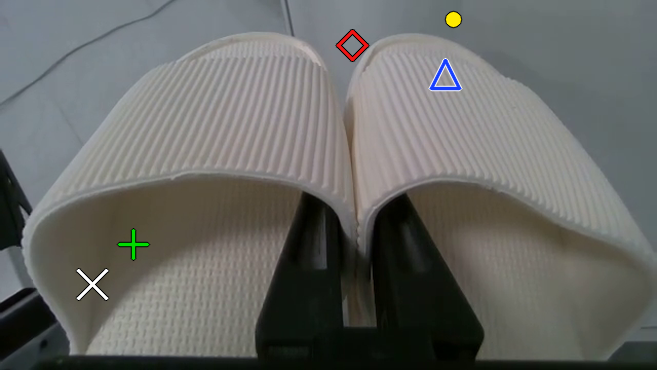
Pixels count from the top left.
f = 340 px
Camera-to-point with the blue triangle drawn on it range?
Roughly 5.3in.
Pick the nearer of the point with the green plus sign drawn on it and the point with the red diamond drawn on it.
The point with the green plus sign drawn on it.
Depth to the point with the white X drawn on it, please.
Roughly 4.8in.
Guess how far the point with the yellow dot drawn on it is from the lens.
Roughly 11.5in.
